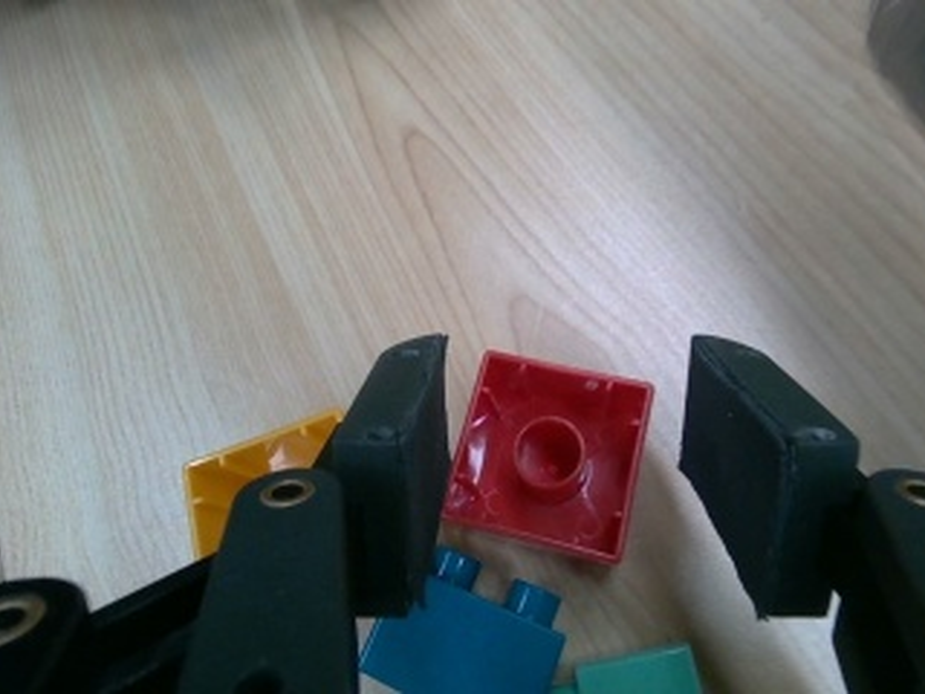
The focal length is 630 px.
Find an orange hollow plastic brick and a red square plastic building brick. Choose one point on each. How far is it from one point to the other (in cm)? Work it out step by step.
Orange hollow plastic brick: pixel (284, 449), depth: about 10.3 cm
Red square plastic building brick: pixel (556, 417), depth: about 9.3 cm
Difference in the image plane: about 4.4 cm
Depth difference = 10.3 - 9.3 = 1.0 cm
Distance = sqrt(difference in the image plane^2 + depth difference^2) = sqrt(4.4^2 + 1.0^2) = 4.5 cm
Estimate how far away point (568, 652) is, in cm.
11.8
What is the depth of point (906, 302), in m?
0.14
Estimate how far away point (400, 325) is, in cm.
14.7
